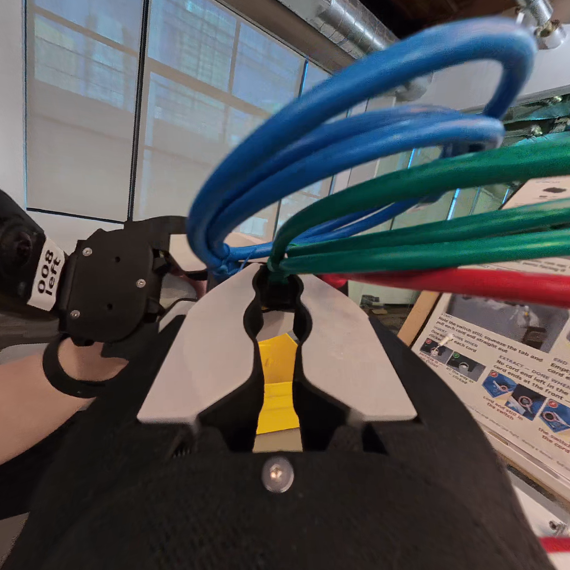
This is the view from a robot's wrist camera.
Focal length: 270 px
Measured from the camera, the spot at <80, 295> is 0.17 m away.
The distance from the camera to the spot at <8, 88> is 1.84 m.
From where the picture was taken, the spot at <122, 87> is about 2.21 m away.
In camera coordinates, the spot at <100, 39> has a depth of 2.06 m.
By my estimate, the spot at <72, 60> is 2.01 m from the camera.
The spot at <142, 44> has a depth from the camera of 2.19 m.
The spot at <468, 515> has a depth from the camera of 0.05 m.
